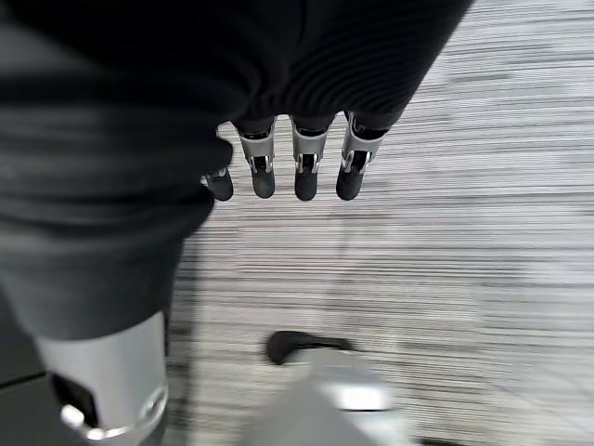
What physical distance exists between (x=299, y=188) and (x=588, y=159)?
1.914ft

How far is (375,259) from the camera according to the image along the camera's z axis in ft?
1.742

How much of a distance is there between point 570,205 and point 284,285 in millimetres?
500

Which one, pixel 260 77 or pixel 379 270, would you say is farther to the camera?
pixel 379 270

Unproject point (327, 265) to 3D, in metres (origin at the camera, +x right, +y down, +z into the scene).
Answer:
(0.085, 0.052, 0.548)

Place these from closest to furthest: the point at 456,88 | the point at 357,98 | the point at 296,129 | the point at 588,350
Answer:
the point at 357,98
the point at 296,129
the point at 588,350
the point at 456,88

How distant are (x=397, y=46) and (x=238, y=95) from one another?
0.124ft

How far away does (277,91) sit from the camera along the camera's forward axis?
0.254ft

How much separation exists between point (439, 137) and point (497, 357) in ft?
1.267

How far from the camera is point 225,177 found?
0.161m

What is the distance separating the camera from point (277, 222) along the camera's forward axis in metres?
0.577

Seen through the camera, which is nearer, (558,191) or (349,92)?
(349,92)

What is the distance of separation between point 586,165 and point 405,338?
0.418 meters

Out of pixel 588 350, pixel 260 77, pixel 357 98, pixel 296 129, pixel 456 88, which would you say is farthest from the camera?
pixel 456 88

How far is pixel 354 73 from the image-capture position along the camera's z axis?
0.073 meters

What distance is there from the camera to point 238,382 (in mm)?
555

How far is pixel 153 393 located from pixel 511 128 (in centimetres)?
66.2

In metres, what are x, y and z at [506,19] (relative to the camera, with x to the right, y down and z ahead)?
(0.420, -0.408, 0.538)

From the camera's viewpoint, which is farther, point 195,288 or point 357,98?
point 195,288

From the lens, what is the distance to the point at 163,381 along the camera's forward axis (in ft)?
0.229

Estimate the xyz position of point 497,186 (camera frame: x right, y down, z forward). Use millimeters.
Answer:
(373, -89, 504)

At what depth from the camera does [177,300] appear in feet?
1.980

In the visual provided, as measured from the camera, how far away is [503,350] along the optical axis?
468mm
